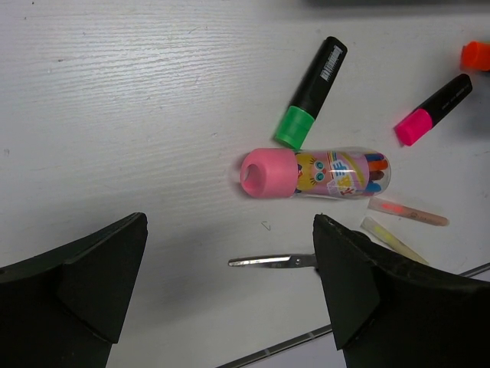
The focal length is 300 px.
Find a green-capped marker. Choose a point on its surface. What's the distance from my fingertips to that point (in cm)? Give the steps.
Where the fingertips would meet: pixel (228, 220), depth ≈ 14.9 cm
Green-capped marker: pixel (310, 96), depth ≈ 26.3 cm
Ahead = object depth - fingertip depth = 26.3 - 14.9 = 11.4 cm
Right of the fingertips ≈ 6.8 cm
Down from the fingertips ≈ -9.6 cm
Distance = sqrt(ahead^2 + right^2 + down^2) = sqrt(11.4^2 + 6.8^2 + (-9.6)^2) = 16.4 cm
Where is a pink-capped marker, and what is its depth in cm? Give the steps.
Pixel: (410, 129)
Edge pixels: (426, 99), (442, 118)
Size in the image = sqrt((442 - 426)^2 + (118 - 99)^2) = 25 px
True size ≈ 2.6 cm
Depth = focal length * true size / size in the image = 300 * 2.6 / 25 = 31.2 cm
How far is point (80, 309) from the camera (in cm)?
9.0
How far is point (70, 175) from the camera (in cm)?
22.6
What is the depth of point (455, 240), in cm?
37.8
